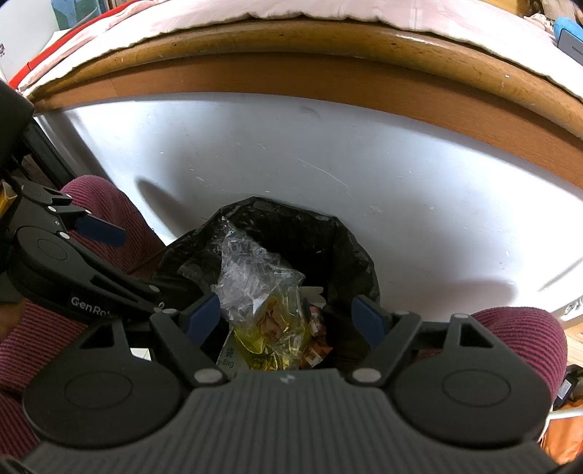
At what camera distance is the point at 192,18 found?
0.142 m

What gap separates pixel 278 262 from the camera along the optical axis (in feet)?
1.202

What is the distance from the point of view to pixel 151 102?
27.3cm

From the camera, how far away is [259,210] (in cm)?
34.9

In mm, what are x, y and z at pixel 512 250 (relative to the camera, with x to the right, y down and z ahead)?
(256, 20, 234)

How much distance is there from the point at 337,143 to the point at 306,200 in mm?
101

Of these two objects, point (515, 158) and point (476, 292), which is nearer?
point (515, 158)

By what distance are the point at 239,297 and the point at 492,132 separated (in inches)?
12.44

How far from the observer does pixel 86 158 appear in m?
0.498

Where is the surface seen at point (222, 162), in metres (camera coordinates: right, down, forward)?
(-0.084, -0.090, 0.328)

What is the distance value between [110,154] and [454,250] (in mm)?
600

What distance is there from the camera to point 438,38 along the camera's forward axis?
3.84 inches

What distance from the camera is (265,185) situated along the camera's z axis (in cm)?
33.5

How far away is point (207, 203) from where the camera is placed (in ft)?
1.414

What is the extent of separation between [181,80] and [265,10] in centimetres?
11.4

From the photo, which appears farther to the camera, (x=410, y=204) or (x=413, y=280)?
(x=413, y=280)

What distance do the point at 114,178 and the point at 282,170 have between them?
0.456 metres

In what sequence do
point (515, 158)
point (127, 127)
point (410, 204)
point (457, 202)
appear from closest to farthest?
1. point (515, 158)
2. point (457, 202)
3. point (410, 204)
4. point (127, 127)

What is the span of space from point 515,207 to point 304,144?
0.219 metres

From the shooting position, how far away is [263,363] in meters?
0.326

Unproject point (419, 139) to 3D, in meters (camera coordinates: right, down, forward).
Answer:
(0.107, -0.076, 0.194)

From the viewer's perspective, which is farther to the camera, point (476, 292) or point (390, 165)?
point (476, 292)

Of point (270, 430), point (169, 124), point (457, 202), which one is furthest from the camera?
point (169, 124)
